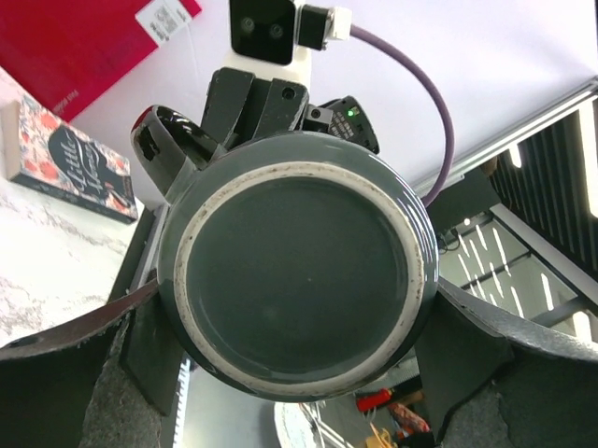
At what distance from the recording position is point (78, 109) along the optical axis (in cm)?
60.5

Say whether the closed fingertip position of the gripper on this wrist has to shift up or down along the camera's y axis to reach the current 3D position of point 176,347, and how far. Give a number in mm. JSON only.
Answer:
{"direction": "down", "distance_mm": 22}

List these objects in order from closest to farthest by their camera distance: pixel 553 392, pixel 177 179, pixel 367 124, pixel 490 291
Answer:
1. pixel 553 392
2. pixel 177 179
3. pixel 367 124
4. pixel 490 291

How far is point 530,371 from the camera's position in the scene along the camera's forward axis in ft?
0.21

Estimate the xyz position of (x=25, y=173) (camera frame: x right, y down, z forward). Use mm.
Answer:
(-346, -65, 450)

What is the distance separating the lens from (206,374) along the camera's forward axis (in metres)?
0.59

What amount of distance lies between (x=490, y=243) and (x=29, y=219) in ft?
15.51

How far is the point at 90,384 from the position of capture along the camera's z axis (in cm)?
7.3

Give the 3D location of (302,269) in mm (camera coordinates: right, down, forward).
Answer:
(-1, 12, 105)

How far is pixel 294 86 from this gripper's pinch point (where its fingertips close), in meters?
0.12

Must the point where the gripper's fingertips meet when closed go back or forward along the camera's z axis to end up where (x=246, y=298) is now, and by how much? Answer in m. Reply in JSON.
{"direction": "back", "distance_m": 0.044}

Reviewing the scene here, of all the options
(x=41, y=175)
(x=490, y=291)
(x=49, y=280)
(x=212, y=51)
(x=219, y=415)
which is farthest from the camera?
(x=490, y=291)

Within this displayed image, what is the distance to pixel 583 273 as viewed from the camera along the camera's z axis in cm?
387.0

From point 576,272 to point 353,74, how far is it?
4.35 meters

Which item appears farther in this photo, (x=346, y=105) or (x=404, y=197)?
(x=346, y=105)

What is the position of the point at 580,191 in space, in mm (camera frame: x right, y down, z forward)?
(2403, -294, 3151)

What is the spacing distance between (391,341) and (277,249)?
4.2 centimetres

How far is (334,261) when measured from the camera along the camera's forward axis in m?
0.10

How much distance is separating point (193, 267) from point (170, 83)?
25.15 inches

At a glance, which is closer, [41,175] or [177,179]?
[177,179]

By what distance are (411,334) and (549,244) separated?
4.83m

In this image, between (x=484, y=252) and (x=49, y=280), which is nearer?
(x=49, y=280)

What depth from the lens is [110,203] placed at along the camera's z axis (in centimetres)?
57.2

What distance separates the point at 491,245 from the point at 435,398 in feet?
15.82

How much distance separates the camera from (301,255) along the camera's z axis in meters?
0.10

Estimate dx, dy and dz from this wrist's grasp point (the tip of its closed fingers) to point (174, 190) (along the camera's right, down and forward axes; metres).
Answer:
(-0.062, -0.036, 0.030)

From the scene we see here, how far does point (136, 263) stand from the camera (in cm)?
59.9
